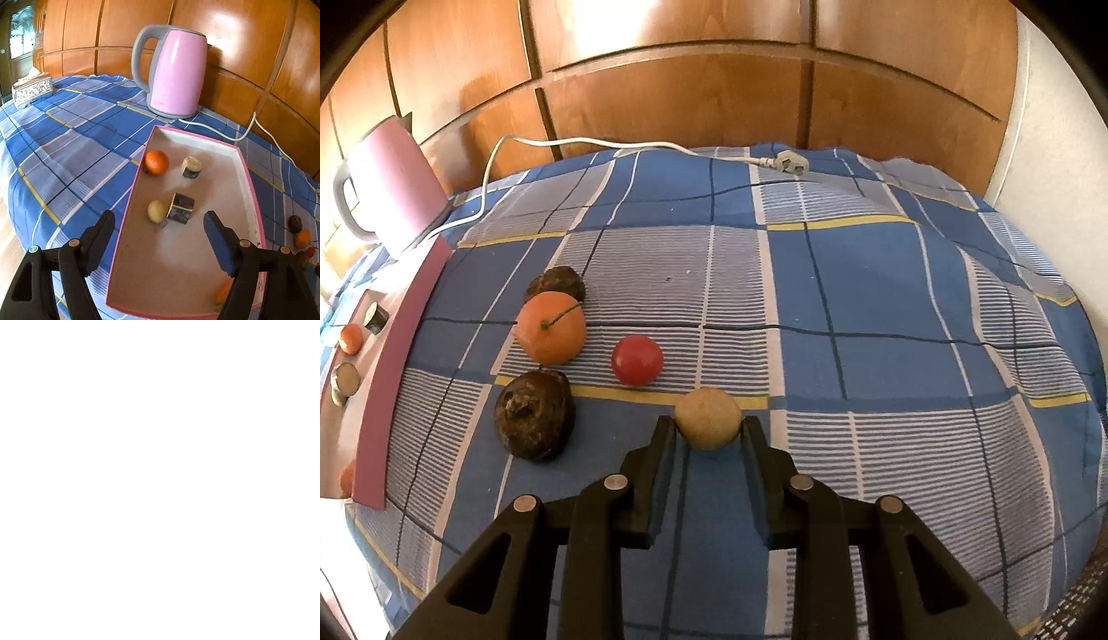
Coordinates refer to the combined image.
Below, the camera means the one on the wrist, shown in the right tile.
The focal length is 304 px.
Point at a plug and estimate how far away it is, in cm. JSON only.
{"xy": [790, 162], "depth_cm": 27.4}
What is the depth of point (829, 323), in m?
0.172
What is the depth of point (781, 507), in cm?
6.9
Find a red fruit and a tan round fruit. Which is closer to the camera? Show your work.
Red fruit: at (637, 360), depth ≈ 14.0 cm
Tan round fruit: at (708, 416), depth ≈ 11.2 cm
Compare the depths: 11.2 < 14.0
Closer to the camera: tan round fruit
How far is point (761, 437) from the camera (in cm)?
10.0
